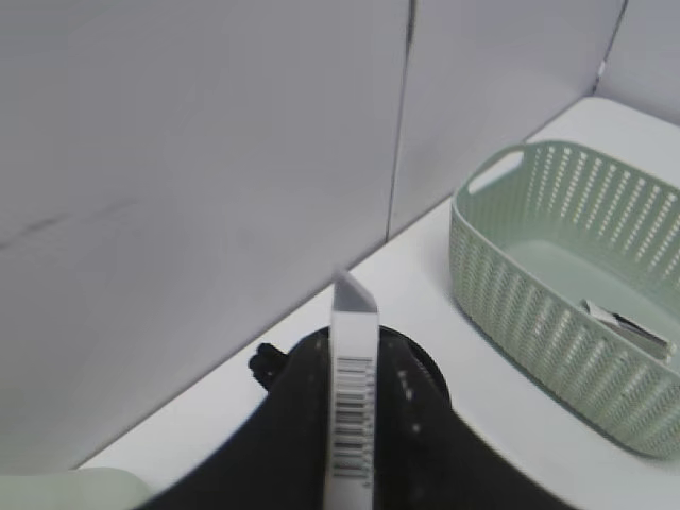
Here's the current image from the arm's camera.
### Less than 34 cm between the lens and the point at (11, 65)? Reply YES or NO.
YES

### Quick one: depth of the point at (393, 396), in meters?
0.091

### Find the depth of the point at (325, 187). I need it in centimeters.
35.2

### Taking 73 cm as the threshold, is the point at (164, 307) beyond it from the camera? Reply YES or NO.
NO

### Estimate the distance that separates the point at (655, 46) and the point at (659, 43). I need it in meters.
0.005

